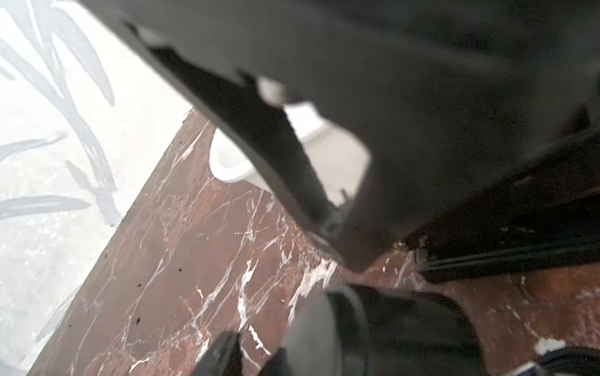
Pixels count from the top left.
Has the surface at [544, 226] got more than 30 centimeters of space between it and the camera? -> No.
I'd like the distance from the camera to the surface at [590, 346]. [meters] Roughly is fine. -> The camera is 0.11 meters from the surface at [590, 346].
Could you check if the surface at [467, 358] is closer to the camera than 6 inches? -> Yes.
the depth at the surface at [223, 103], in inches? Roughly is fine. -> Estimated at 3 inches.
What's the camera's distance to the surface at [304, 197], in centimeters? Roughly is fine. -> Close to 8 centimeters.
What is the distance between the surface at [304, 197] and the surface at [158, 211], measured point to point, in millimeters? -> They're about 431 millimeters apart.
